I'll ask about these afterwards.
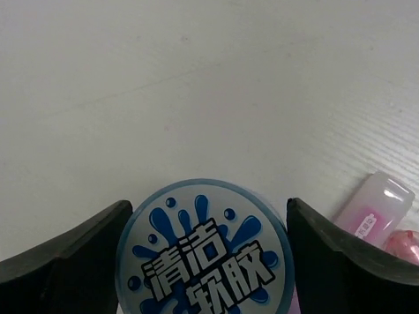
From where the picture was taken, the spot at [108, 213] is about 12.6 centimeters away.
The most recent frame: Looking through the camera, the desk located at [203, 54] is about 20.3 centimeters away.
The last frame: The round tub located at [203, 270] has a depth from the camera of 11.8 centimeters.
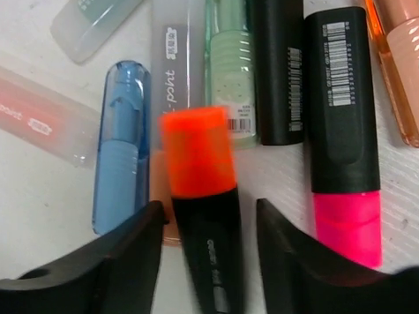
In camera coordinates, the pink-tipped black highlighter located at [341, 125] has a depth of 13.4 centimeters.
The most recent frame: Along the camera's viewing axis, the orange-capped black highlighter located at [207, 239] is 13.4 centimeters out.
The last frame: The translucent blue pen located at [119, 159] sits 16.2 centimeters from the camera.
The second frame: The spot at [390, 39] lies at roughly 13.1 centimeters from the camera.
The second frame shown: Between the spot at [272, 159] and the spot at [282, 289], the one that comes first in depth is the spot at [282, 289].
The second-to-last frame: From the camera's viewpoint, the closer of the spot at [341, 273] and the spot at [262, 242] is the spot at [341, 273].
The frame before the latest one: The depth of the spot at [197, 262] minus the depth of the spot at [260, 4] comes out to -8.1 centimeters.
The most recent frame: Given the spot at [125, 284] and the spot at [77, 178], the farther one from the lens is the spot at [77, 178].
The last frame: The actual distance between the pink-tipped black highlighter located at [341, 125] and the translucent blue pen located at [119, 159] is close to 9.8 centimeters.
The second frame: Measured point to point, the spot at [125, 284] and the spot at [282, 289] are 4.1 centimeters apart.
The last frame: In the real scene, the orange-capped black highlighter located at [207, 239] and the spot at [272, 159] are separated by 4.8 centimeters, point to point.
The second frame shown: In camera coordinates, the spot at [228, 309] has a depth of 14.3 centimeters.
